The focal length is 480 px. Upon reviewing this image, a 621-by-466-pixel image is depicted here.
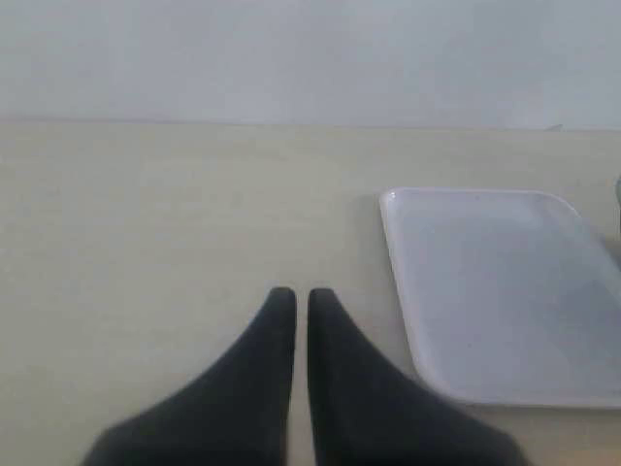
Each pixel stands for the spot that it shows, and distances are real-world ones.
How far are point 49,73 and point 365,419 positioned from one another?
2.233 feet

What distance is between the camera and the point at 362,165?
58.8 cm

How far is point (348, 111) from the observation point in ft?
2.214

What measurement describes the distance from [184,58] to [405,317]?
438 millimetres

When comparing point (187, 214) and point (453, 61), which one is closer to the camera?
point (187, 214)

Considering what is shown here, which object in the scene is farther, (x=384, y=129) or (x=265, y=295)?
(x=384, y=129)

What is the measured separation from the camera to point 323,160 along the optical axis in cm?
59.5

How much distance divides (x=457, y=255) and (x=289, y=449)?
0.237 m

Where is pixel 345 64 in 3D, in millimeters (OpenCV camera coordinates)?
(50, -195, 636)

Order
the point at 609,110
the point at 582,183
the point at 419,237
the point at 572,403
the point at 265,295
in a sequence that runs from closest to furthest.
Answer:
the point at 572,403, the point at 265,295, the point at 419,237, the point at 582,183, the point at 609,110

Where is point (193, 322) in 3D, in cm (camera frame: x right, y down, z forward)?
(-8.7, 8.5, 36.3)

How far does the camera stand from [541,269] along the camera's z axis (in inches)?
16.84

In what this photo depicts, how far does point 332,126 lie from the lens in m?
0.686

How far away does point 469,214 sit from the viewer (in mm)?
501

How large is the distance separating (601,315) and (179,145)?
0.492 m

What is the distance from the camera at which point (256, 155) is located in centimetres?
60.1

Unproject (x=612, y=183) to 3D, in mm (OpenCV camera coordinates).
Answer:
(357, -33, 566)

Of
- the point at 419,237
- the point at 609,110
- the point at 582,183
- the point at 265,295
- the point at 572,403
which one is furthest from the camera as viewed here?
the point at 609,110

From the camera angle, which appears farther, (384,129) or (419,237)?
(384,129)

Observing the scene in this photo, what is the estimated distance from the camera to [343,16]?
59.9cm

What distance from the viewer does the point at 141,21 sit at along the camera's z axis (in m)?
0.585

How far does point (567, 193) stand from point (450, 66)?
0.220 m

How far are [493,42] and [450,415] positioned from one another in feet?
2.096
